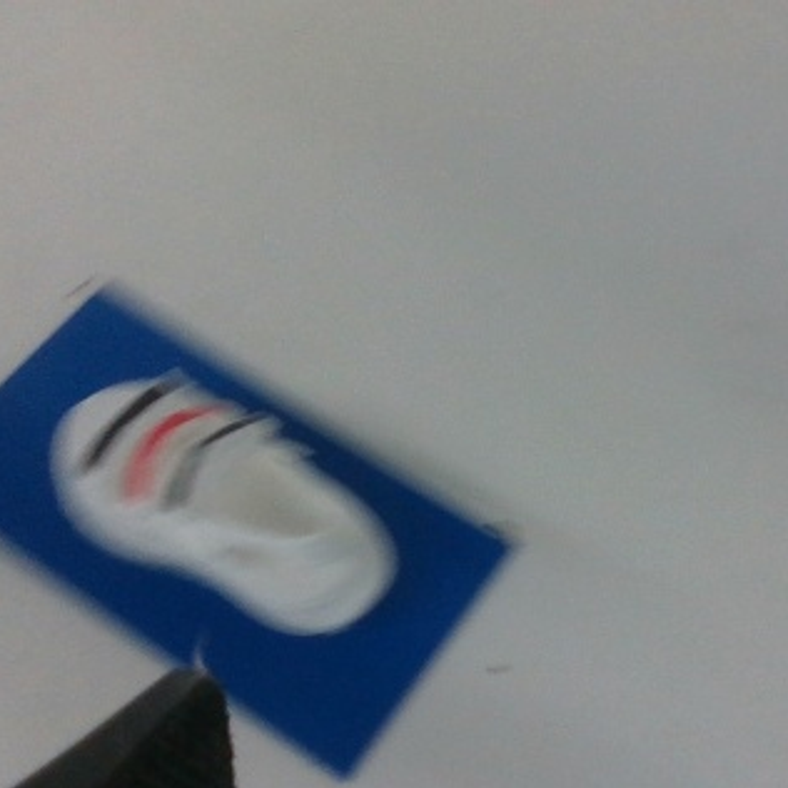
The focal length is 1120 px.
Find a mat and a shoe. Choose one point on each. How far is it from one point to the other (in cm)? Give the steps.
Mat: pixel (390, 634), depth ≈ 38.3 cm
Shoe: pixel (215, 499), depth ≈ 35.7 cm
Offset in the image plane ≈ 7.1 cm
Depth offset = 38.3 − 35.7 = 2.6 cm
Total distance = √(offset in the image plane² + depth offset²) = √(7.1² + 2.6²) = 7.6 cm
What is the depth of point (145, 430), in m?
0.374
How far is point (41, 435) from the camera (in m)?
0.420
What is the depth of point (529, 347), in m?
0.438
